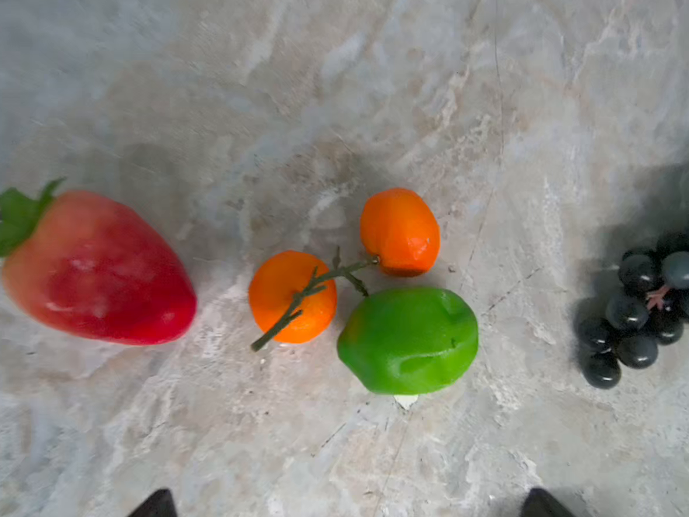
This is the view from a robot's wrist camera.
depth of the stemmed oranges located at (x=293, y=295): 180 mm
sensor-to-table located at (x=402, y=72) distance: 239 mm
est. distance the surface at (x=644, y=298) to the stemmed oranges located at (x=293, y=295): 193 mm
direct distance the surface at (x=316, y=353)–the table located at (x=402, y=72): 161 mm
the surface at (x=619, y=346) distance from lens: 201 mm
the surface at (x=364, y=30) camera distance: 240 mm
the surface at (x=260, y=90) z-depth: 227 mm
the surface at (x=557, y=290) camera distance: 229 mm
